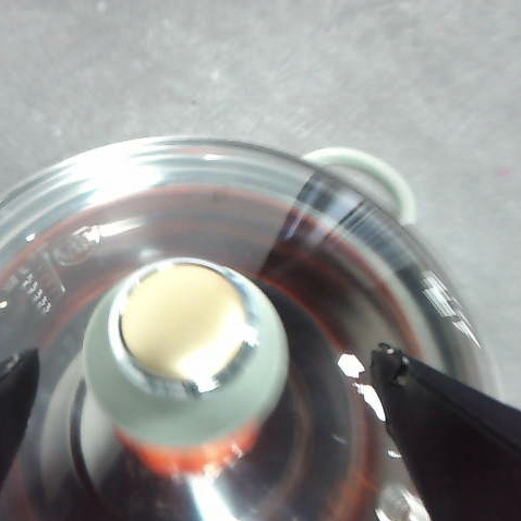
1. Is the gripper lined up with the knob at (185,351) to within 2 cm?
yep
